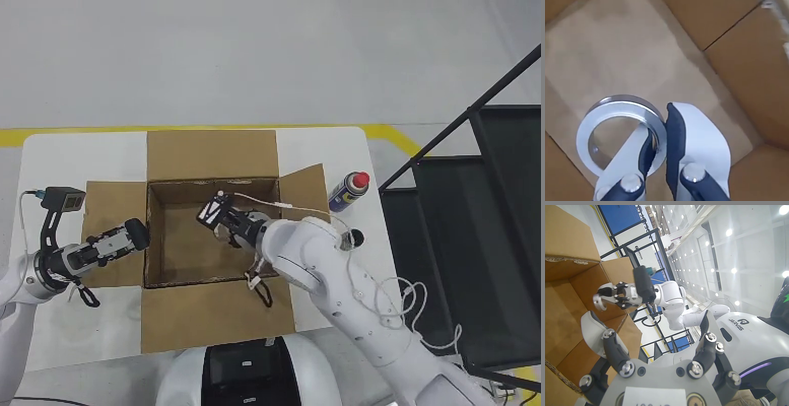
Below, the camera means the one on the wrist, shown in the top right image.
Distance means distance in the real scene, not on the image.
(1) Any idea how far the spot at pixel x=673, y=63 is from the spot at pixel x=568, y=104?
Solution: Best guess: 5 inches.
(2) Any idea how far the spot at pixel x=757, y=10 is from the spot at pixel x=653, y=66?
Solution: Best guess: 6 inches.
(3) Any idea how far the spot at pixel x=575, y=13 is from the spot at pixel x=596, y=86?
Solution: Best guess: 4 inches.
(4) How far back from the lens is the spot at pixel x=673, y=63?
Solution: About 11 inches from the camera.
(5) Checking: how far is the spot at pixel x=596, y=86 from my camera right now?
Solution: About 11 inches from the camera.
